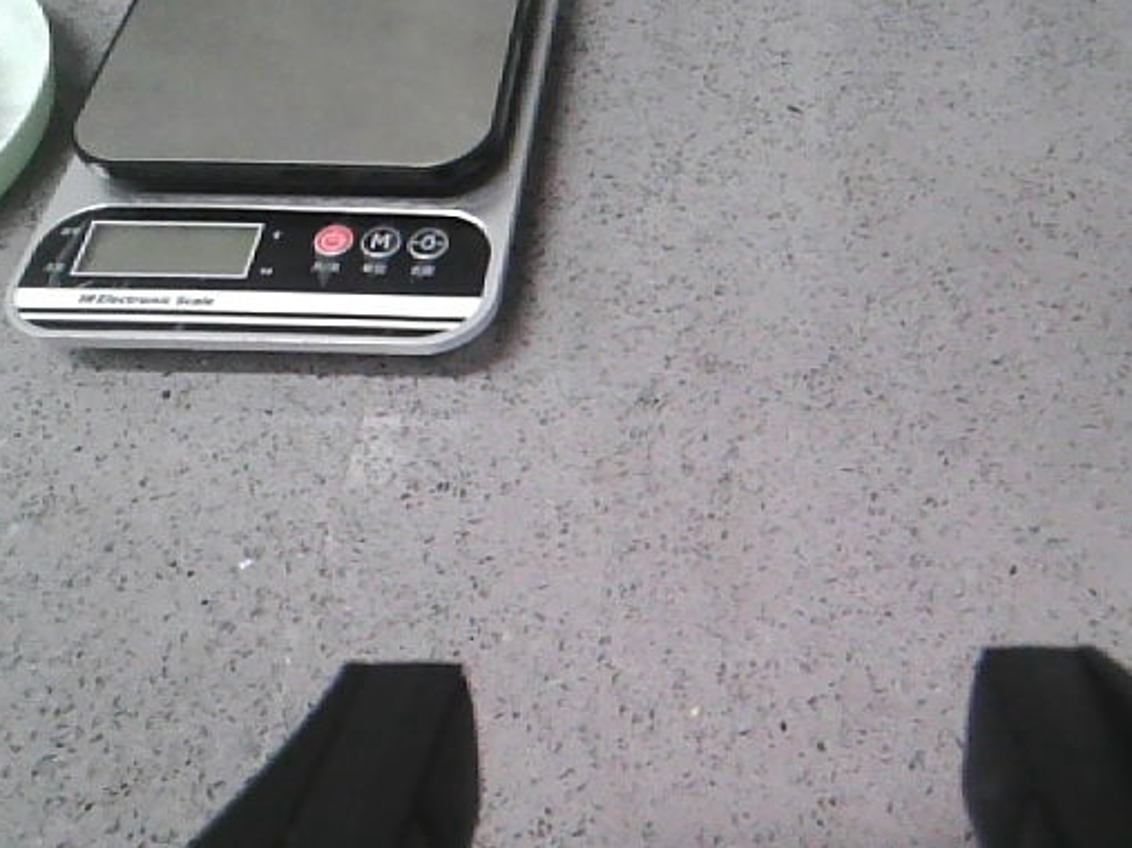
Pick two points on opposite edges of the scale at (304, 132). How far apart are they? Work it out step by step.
Actual size ~ 14.1 cm
Edges: (73, 132), (531, 141)
Apparent size = sqrt((531 - 73)**2 + (141 - 132)**2) = 458 px
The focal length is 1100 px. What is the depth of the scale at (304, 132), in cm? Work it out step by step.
Distance from the camera = focal length * actual size / apparent size = 1100 * 14.1 / 458 = 33.9 cm
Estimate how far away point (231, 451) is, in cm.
32.2
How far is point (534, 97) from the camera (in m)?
0.371
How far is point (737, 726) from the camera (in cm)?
27.2
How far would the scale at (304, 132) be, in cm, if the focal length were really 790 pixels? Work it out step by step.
Distance from the camera = focal length * actual size / apparent size = 790 * 14.1 / 458 = 24.3 cm
